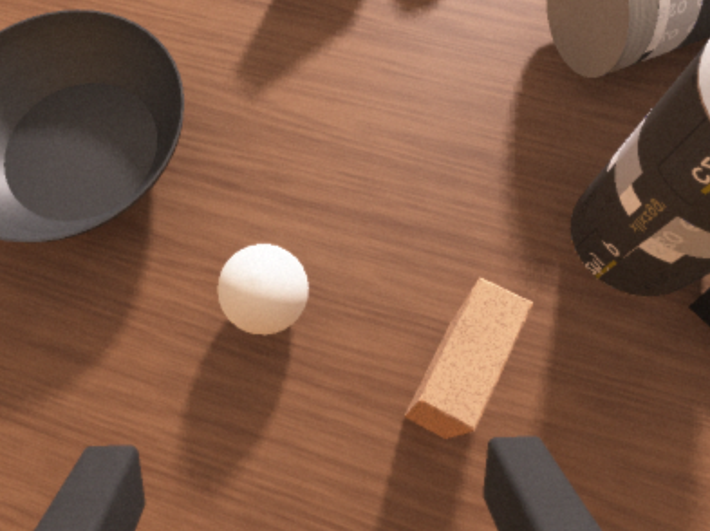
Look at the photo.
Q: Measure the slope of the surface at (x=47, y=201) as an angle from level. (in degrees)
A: 0
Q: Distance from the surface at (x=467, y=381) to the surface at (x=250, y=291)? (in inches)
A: 4
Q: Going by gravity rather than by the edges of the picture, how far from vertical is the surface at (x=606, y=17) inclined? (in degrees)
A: 0
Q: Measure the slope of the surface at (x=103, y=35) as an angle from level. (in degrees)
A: 56
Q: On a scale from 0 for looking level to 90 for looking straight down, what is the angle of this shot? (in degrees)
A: 70
